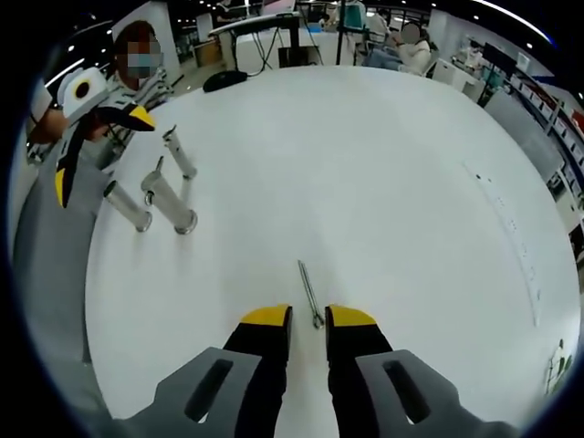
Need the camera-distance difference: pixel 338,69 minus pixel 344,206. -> by 8.9 in
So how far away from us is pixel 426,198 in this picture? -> Maybe 6.9 in.
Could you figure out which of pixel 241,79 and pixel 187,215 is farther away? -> Pixel 241,79 is more distant.
